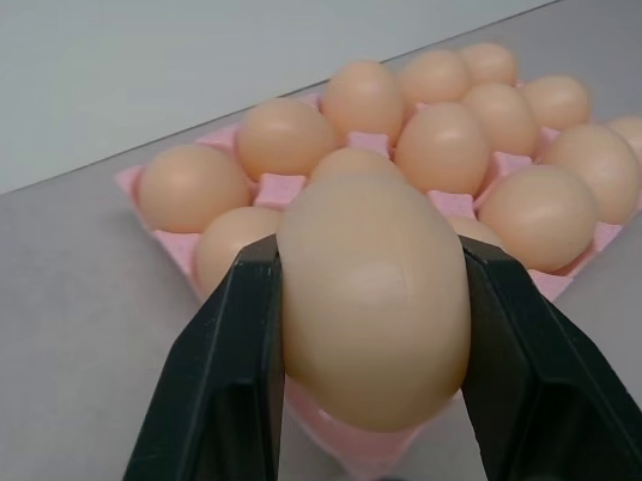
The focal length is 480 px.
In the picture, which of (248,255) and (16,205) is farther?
(16,205)

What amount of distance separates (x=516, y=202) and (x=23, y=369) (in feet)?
0.580

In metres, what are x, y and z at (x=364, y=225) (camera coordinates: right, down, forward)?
(0.008, -0.003, 0.084)

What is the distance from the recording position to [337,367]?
78 millimetres

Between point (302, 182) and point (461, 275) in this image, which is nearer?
point (461, 275)

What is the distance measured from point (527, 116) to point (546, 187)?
2.36 inches

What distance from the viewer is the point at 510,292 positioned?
0.247 ft

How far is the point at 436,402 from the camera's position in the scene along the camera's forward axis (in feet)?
0.266

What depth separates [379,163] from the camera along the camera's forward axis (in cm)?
17.0

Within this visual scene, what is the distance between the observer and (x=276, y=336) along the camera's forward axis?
73mm

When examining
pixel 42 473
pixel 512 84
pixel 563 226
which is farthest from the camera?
pixel 512 84

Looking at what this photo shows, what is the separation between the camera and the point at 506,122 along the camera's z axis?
0.210 meters

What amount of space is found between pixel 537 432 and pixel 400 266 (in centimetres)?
3.1

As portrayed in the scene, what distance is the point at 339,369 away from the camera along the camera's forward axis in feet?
0.254

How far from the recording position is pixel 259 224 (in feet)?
0.478

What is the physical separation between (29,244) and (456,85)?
0.668 feet

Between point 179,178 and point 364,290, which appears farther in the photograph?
point 179,178

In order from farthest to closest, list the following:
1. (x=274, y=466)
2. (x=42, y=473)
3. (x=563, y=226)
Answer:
(x=563, y=226), (x=42, y=473), (x=274, y=466)

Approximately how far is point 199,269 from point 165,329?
3.8 centimetres

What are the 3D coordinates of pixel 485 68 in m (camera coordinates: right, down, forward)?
(0.091, -0.095, 0.256)

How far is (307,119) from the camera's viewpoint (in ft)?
0.615

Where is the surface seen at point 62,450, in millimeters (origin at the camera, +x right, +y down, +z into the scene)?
(-76, 62, 139)
